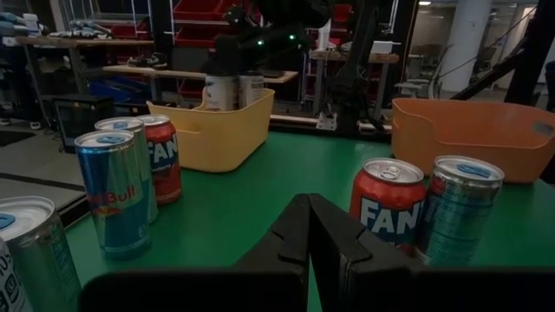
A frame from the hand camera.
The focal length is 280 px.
**Question:** Someone sees this photo reflected in a mirror. Which half, left or right, should they look at to find the red can at column 388, row 198?
**Answer:** left

**Question:** To move the view from the red can at column 388, row 198 over to the blue-silver can at column 116, row 189, should the camera pan left or right?
**Answer:** left

